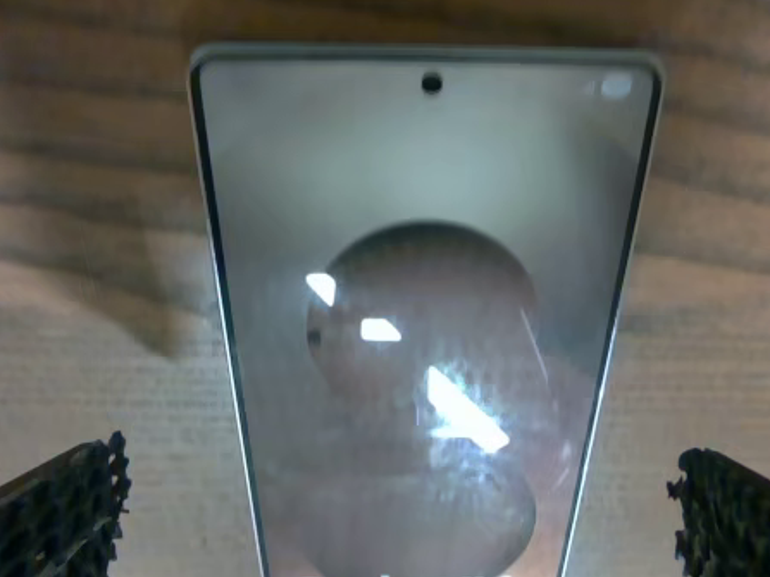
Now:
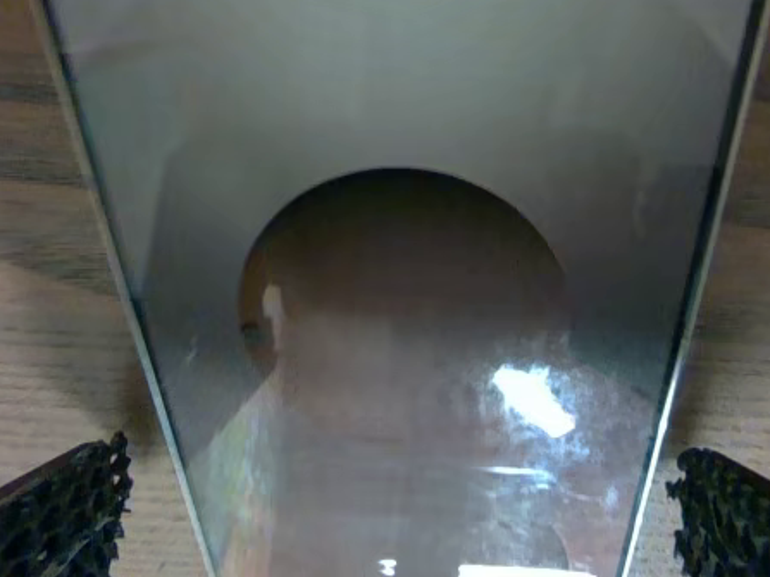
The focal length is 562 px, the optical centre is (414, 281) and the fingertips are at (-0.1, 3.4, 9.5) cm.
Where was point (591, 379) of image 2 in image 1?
[553, 363]
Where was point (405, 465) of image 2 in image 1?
[417, 433]
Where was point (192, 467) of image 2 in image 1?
[252, 445]
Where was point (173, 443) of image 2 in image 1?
[239, 425]
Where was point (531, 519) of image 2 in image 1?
[509, 471]
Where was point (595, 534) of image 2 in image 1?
[554, 482]
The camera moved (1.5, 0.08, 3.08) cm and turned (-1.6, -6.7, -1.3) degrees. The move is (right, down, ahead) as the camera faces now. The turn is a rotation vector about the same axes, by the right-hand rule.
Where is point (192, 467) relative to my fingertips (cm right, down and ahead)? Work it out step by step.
Same point in image 1: (252, 445)
Lens distortion: small
Corrected for the turn = (252, 445) rotated by (1.6, 6.7, 1.3) degrees = (319, 421)
Disparity in x = 319 - 192 = 127 px
Pixels from centre = 319 - 414 = -95 px
Depth = (focal length × move right - pixels from centre × move ahead) / disparity = (562 × 1.5 - (-95) × 3.08) / 127 = (843 - (-292.6)) / 127 = 1135.6 / 127 = 8.9 cm
Right of the camera = (x - centre x) × depth / focal length = (192 - 414) × 8.9 / 562 = -3.5 cm
Down from the camera = (y - centre y) × depth / focal length = (467 - 281) × 8.9 / 562 = 2.9 cm
From the fingertips = (right, down, depth) - fingertips = (-3.5, 2.9, 8.9) - (-0.1, 3.4, 9.5) = (-3.4, -0.5, -0.6) cm
Would closing now pinch that exact spot? maybe
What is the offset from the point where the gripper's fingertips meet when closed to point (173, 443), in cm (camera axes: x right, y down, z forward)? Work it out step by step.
Same point in image 1: (239, 425)
Lens distortion: small
Corrected for the turn = (239, 425) rotated by (1.6, 6.7, 1.3) degrees = (307, 401)
Disparity in x = 307 - 173 = 134 px
Pixels from centre = 307 - 414 = -107 px
Depth = (focal length × move right - pixels from centre × move ahead) / disparity = (562 × 1.5 - (-107) × 3.08) / 134 = (843 - (-329.56)) / 134 = 1172.56 / 134 = 8.8 cm
Right of the camera = (x - centre x) × depth / focal length = (173 - 414) × 8.8 / 562 = -3.8 cm
Down from the camera = (y - centre y) × depth / focal length = (443 - 281) × 8.8 / 562 = 2.5 cm
From the fingertips = (right, down, depth) - fingertips = (-3.8, 2.5, 8.8) - (-0.1, 3.4, 9.5) = (-3.7, -0.9, -0.7) cm
Would closing now pinch that exact spot? maybe
